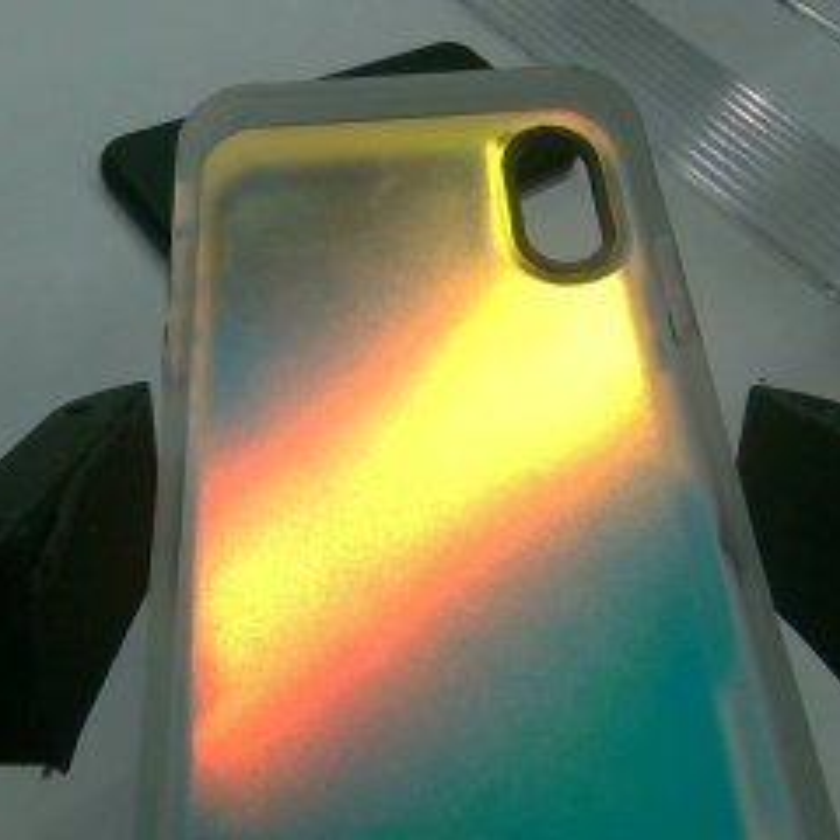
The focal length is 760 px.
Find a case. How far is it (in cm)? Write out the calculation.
Position in the image: (449, 491)
Edges: (162, 455), (729, 455)
Apparent size = 729 - 162 = 567 px
Real size ≈ 6.5 cm
Distance from the camera = focal length · real size / apparent size = 760 · 6.5 / 567 = 8.7 cm
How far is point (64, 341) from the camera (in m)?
0.204
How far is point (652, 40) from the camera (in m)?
0.356
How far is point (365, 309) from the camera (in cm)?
9.6
